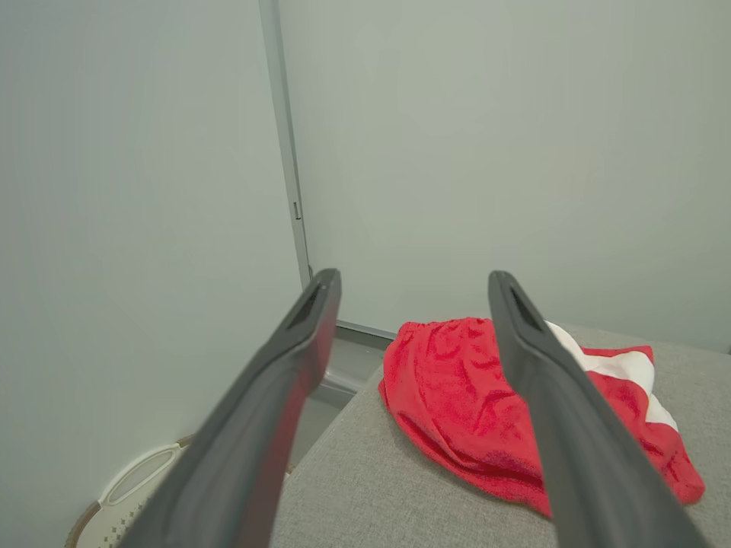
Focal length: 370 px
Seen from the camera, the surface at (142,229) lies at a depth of 512 mm.
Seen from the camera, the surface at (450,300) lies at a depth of 852 mm.
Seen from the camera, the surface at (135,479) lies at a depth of 568 mm.
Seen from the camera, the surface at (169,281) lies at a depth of 557 mm.
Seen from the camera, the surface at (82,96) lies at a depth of 426 mm.
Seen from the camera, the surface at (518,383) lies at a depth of 82 mm.
